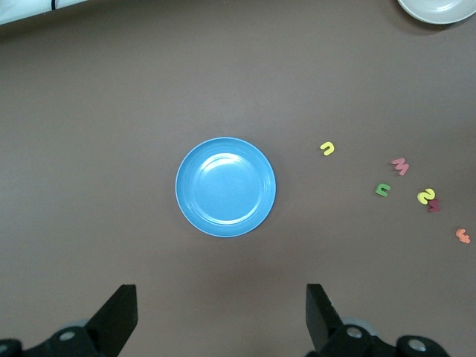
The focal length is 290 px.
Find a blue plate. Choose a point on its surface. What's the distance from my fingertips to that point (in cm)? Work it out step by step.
Where the fingertips would meet: pixel (222, 290), depth ≈ 16.4 cm
Blue plate: pixel (226, 187), depth ≈ 58.4 cm
Ahead = object depth − fingertip depth = 58.4 − 16.4 = 42.0 cm
Right of the fingertips ≈ -1.8 cm
Down from the fingertips ≈ -5.0 cm
Total distance = √(ahead² + right² + down²) = √(42.0² + (-1.8)² + (-5.0)²) = 42.3 cm
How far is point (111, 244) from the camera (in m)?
0.601
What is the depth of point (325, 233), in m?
0.594
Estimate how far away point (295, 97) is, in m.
0.579
